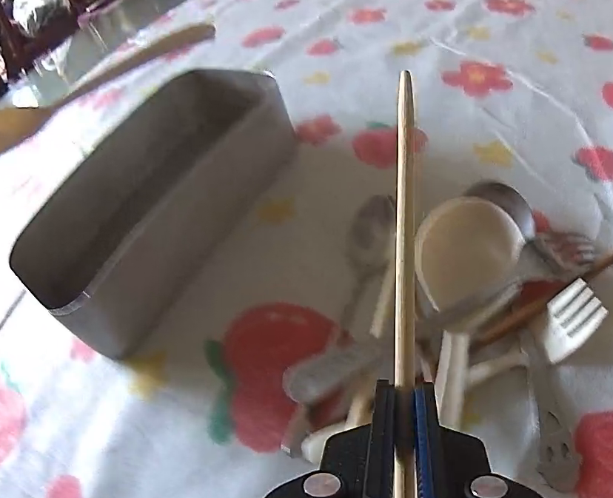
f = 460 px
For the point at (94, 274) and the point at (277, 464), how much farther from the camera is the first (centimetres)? approx. 11.5 cm
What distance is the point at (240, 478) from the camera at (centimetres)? approx. 19.2 cm
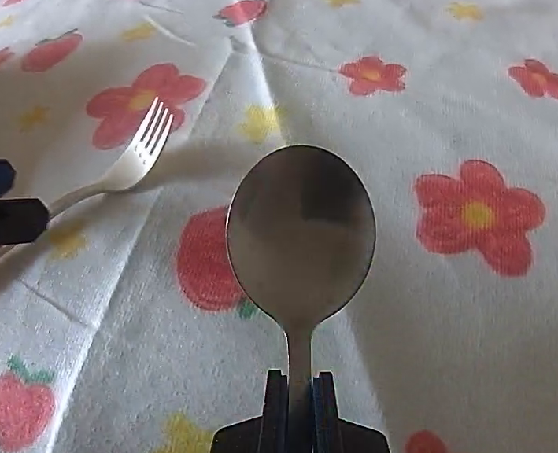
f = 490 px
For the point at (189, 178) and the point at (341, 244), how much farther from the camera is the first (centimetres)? approx. 7.6 cm
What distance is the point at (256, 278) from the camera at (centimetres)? approx. 13.3 cm
